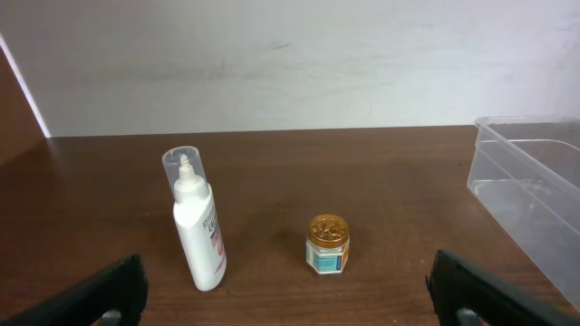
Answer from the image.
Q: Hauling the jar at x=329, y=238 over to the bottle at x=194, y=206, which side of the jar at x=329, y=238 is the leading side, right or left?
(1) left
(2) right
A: (1)
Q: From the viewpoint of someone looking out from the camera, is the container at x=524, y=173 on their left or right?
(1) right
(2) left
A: (1)
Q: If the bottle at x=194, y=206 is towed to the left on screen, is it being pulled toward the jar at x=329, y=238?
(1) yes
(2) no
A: (2)
